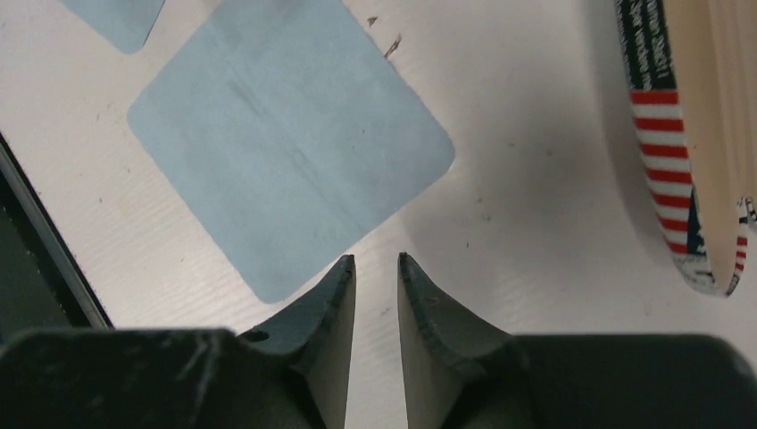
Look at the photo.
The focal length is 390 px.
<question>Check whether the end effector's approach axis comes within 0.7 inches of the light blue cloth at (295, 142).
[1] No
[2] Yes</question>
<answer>1</answer>
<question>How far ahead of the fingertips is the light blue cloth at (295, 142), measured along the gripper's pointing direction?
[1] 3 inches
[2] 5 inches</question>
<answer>1</answer>
